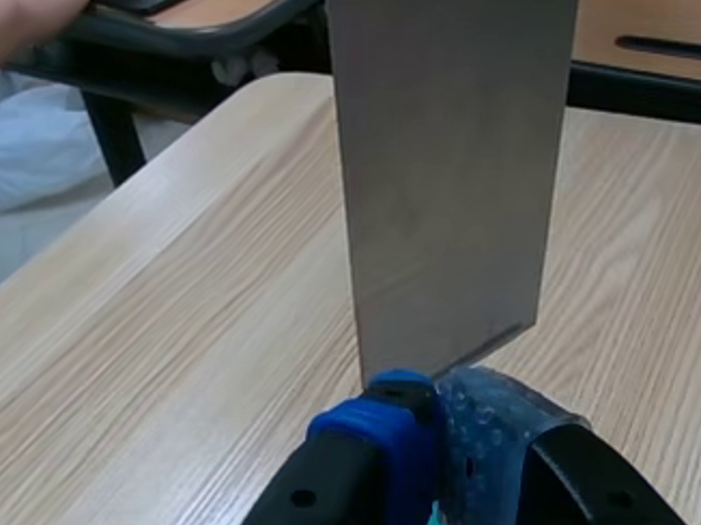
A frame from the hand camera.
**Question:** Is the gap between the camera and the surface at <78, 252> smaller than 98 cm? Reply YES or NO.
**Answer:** YES

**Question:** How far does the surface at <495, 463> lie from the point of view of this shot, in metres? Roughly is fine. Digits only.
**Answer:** 0.10

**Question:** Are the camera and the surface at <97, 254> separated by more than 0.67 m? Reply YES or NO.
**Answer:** NO

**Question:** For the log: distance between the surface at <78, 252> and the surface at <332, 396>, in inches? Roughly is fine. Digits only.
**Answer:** 8

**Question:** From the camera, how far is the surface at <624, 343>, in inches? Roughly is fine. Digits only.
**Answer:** 15

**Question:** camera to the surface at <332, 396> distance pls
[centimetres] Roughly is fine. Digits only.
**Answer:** 38

